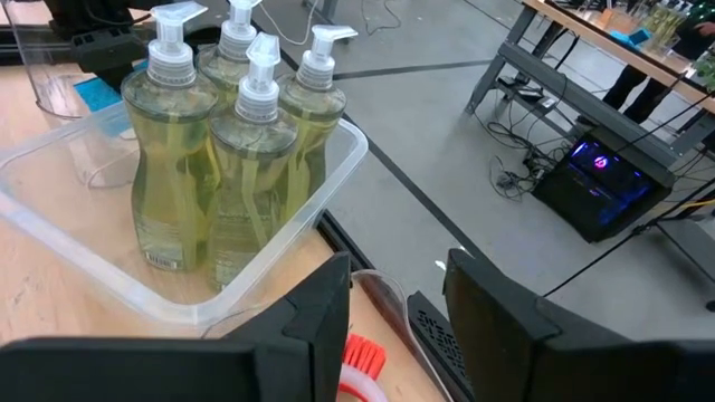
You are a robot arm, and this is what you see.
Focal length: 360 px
The surface at (566,85) — depth? -> Estimated at 7.1 ft.
Along the viewing direction, how far away is the surface at (582,240)? -> The depth is 6.9 ft.
Out of the surface at (640,292) and the surface at (112,174), which one is the farther away? -> Looks like the surface at (640,292).
ok so the surface at (385,255) and the surface at (260,246), which one is further away from the camera in this shot -> It's the surface at (385,255).
Distance of the surface at (391,227) from the lens? -> It's about 5.6 ft away.
Give me the direct distance from the surface at (582,240) to the surface at (566,85). -> I'd say 3.1 ft.
